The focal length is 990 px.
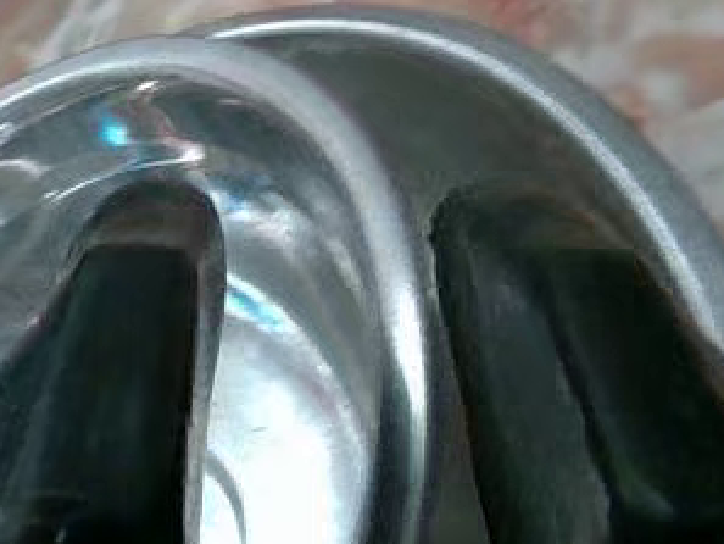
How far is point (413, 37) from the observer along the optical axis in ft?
0.507

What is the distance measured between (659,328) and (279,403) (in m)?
0.086

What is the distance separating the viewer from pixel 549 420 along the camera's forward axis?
7.2 centimetres

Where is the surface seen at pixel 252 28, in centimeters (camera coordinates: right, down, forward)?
(-2.0, -4.4, 17.4)

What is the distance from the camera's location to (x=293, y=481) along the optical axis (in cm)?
14.7

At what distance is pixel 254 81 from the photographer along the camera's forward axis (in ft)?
0.428

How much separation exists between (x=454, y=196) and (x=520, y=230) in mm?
14

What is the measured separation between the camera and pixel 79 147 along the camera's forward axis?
15.9 cm

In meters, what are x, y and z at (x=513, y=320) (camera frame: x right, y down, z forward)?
(0.012, 0.004, 0.080)

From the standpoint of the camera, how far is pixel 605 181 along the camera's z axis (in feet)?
0.415

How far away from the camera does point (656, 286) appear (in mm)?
81

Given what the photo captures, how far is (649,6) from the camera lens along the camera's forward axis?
0.181 meters

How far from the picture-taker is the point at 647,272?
0.084 m

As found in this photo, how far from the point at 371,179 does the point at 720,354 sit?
0.047 meters

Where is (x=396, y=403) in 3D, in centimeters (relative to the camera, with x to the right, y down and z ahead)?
(0.3, 1.2, 9.3)

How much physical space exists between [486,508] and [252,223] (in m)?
0.073

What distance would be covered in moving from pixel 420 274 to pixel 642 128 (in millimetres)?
80
